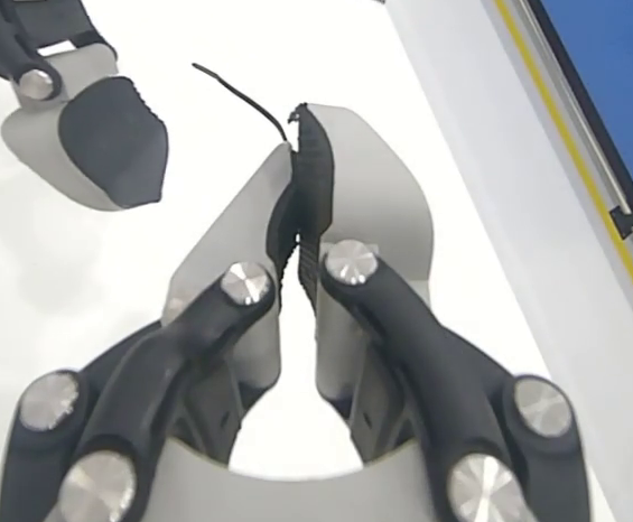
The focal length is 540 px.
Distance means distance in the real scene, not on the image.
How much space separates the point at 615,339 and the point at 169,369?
2.085m

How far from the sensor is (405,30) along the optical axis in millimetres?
1564

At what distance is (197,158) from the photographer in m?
0.372

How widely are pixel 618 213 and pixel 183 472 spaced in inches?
94.69

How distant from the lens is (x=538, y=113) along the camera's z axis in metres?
1.899

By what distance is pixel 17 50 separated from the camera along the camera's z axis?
0.122 m

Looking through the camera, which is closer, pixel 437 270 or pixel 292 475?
pixel 292 475

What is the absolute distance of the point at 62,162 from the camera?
13.4 cm

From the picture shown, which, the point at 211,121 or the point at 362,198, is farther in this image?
the point at 211,121

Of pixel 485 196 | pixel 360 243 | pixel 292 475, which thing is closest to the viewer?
pixel 360 243

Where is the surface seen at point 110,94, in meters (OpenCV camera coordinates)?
(-0.060, -0.050, 0.142)

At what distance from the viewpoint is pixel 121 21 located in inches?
13.81

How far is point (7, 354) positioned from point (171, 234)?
118 mm

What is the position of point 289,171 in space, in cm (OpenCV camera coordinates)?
(-0.5, -2.2, 11.6)

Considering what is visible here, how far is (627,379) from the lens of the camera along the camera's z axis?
1848mm

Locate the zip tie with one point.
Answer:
(245, 100)

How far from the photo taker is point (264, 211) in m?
0.108

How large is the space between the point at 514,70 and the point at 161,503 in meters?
2.125
